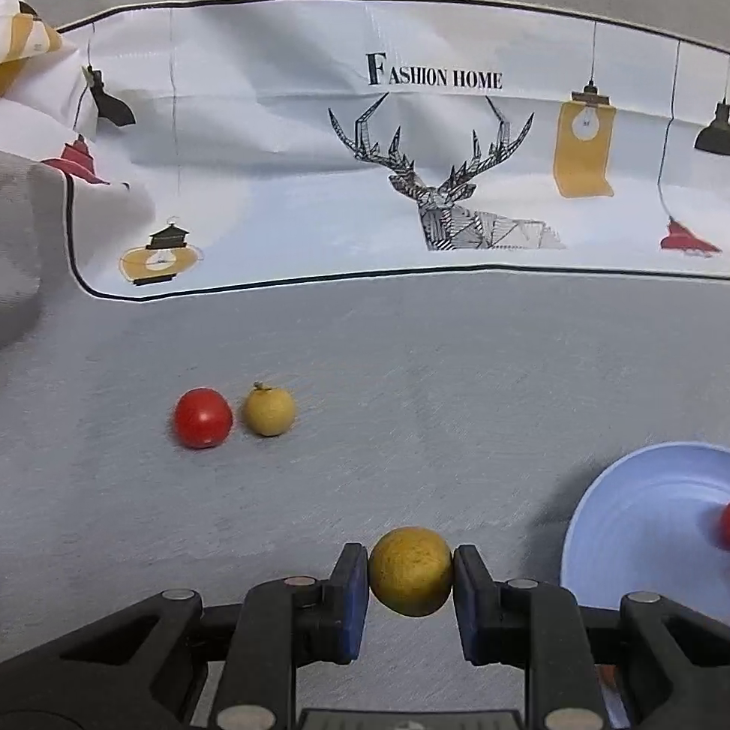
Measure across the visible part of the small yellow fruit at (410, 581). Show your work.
Real size ~ 2.3 cm
Edge pixels: (410, 527), (410, 616)
Size in the image = 616 - 527 = 89 px
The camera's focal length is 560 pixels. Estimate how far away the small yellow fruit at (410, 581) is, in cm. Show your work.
Depth = focal length * real size / size in the image = 560 * 2.3 / 89 = 14.5 cm
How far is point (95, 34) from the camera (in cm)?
30.5
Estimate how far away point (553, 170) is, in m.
0.500
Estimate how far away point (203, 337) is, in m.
0.340
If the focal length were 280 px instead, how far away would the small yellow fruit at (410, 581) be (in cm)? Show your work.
Depth = focal length * real size / size in the image = 280 * 2.3 / 89 = 7.2 cm
